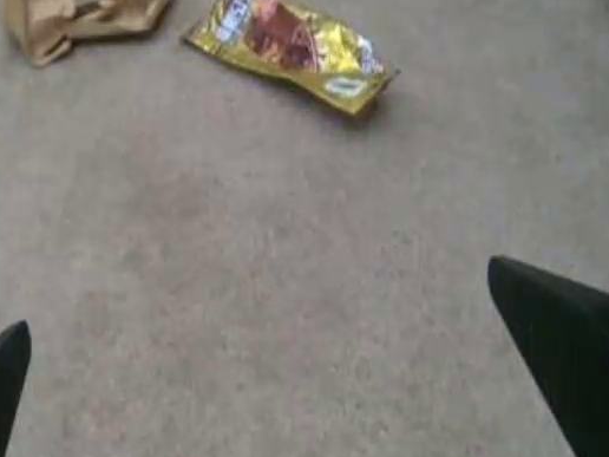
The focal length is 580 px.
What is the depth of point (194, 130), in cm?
46.5
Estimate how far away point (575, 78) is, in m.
0.417
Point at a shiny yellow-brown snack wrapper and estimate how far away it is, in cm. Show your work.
Pixel: (254, 30)
Opposite edges: (281, 78), (309, 9)
Apparent span = √((309 - 281)² + (78 - 9)²) = 74 px
Physical span ≈ 6.2 cm
Depth = focal length × physical span / apparent span = 580 × 6.2 / 74 = 48.6 cm
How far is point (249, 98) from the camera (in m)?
0.475
